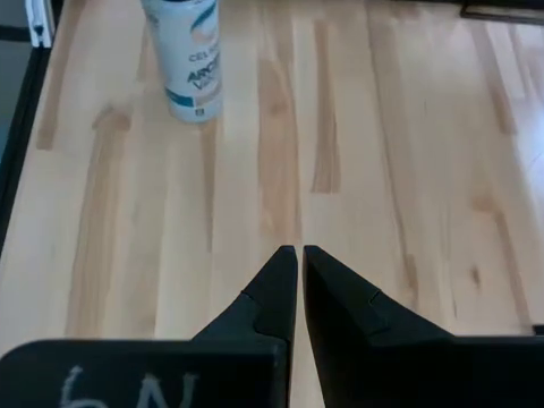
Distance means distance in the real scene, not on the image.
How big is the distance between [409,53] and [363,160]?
169 millimetres

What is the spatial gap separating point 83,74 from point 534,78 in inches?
21.44

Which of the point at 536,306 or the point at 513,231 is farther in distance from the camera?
the point at 513,231

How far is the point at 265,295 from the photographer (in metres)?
0.07

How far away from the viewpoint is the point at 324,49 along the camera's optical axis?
0.45 meters

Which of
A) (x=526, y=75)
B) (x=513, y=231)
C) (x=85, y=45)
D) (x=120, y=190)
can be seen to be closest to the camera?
(x=120, y=190)

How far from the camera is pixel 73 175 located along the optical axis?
1.178 ft

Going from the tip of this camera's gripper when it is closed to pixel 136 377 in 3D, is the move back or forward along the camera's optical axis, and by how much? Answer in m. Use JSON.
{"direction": "back", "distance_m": 0.073}

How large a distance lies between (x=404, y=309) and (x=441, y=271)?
1.085 ft

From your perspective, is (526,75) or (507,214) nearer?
(507,214)

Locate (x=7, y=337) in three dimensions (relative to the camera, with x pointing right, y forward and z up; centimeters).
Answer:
(-22.1, 30.5, -11.1)

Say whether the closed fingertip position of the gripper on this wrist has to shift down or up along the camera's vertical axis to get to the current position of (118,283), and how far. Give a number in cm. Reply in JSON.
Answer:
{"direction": "down", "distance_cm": 5.4}

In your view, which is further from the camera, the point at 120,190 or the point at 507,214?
the point at 507,214

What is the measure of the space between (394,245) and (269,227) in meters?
0.13

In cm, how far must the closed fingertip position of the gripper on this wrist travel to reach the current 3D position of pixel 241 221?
25.4

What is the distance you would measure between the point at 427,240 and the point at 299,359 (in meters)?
0.17

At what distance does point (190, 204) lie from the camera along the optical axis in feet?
1.18

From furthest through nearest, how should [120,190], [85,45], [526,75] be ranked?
[526,75] → [85,45] → [120,190]

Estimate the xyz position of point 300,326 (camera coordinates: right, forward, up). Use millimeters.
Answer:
(26, 331, -110)

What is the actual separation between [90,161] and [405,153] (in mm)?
331

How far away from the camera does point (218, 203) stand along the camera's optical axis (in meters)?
0.36

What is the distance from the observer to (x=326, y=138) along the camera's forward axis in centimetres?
40.2

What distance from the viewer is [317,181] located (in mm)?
383

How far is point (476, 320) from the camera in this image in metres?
0.35

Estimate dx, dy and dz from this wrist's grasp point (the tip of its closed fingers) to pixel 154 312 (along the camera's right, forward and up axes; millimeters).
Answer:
(-113, 214, -77)

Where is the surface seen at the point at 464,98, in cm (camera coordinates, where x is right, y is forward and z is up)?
(23.2, 44.1, 12.8)

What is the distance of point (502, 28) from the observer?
488mm
